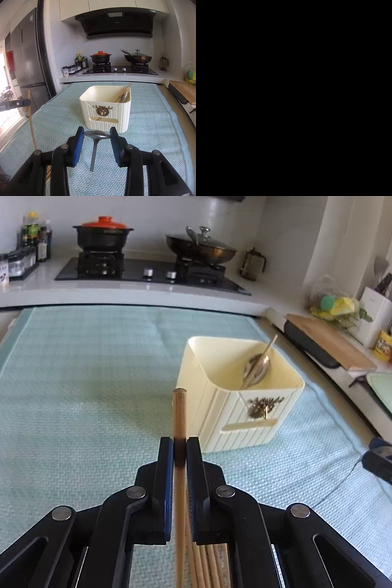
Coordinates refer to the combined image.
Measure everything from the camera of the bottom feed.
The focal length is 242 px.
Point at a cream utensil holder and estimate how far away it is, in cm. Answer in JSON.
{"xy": [238, 413], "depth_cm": 29.9}
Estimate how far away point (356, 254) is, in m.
0.751
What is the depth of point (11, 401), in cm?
34.0
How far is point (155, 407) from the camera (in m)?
0.407
